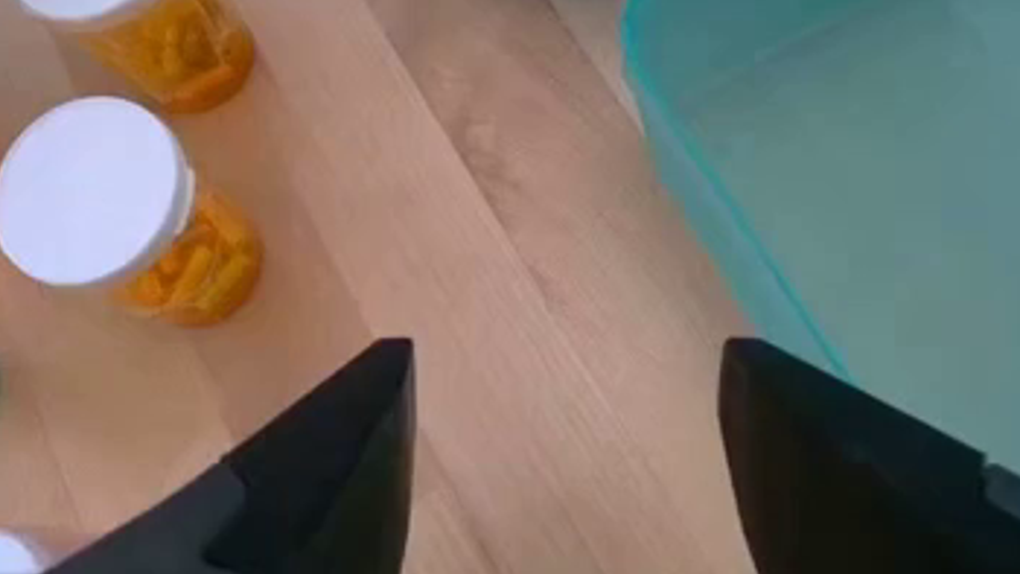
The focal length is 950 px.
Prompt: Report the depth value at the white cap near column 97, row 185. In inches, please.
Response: I'd say 8 inches.

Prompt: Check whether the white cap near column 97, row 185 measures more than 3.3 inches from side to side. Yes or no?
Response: no

